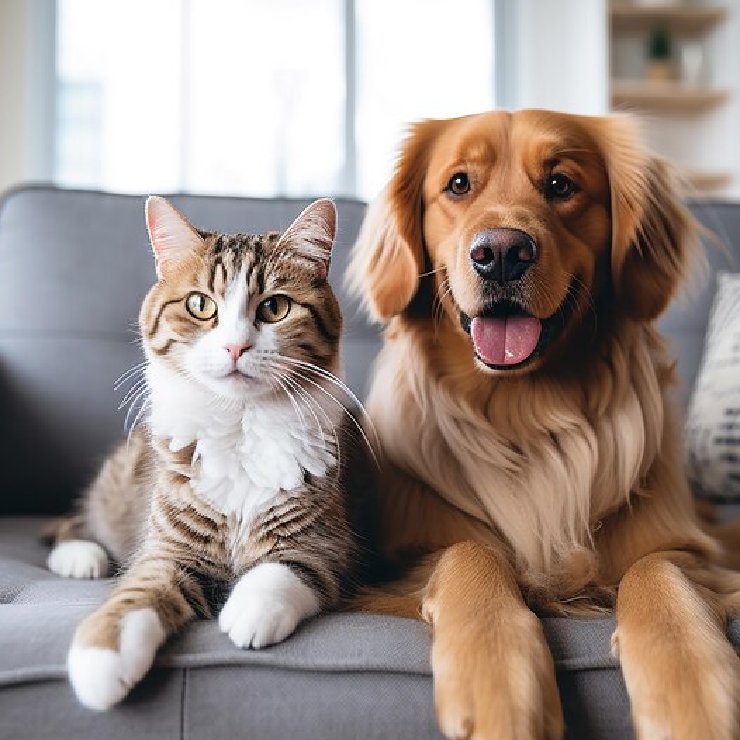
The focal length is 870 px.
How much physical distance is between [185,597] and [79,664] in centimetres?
17

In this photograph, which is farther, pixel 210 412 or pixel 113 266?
pixel 113 266

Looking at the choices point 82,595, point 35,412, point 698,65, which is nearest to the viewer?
point 82,595

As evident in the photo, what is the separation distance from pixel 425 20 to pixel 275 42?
94 cm

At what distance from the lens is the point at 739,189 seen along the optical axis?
16.2 ft

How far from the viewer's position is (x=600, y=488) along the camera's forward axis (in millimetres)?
1189

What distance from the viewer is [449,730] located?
0.80 metres

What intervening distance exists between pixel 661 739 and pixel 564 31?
5.11 m

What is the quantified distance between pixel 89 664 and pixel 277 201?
1.10 metres

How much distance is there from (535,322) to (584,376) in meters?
0.16

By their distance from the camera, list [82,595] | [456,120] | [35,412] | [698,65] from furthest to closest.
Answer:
[698,65], [35,412], [456,120], [82,595]

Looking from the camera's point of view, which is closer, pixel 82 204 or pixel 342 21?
pixel 82 204

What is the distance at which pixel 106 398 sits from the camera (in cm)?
163

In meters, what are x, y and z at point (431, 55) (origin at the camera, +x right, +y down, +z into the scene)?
(0.38, -1.93, 5.30)

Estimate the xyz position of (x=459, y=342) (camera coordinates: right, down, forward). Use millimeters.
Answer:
(125, -39, 1216)

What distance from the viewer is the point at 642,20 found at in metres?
5.03

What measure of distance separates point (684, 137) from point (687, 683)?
4.94 metres

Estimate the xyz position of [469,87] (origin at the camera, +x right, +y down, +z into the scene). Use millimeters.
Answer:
(614, -1746, 5349)

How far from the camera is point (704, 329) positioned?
75.6 inches

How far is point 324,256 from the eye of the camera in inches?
41.2

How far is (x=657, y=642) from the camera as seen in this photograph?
33.4 inches

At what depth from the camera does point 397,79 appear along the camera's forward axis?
207 inches
